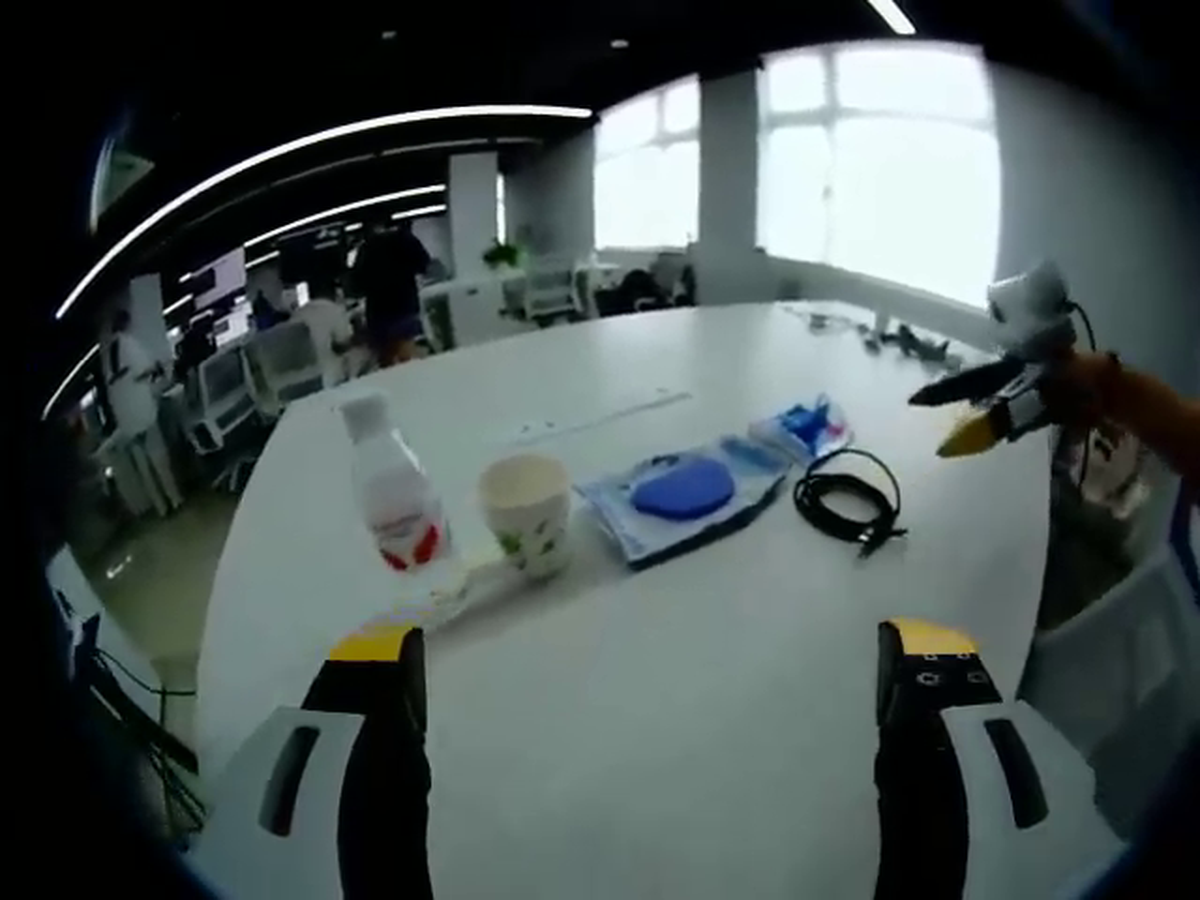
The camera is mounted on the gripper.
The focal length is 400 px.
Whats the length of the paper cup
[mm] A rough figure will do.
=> 93 millimeters.
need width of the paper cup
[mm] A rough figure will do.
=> 59 millimeters.
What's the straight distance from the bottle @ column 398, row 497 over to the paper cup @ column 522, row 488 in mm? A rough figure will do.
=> 112 millimeters.
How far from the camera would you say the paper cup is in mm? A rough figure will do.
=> 304 millimeters.
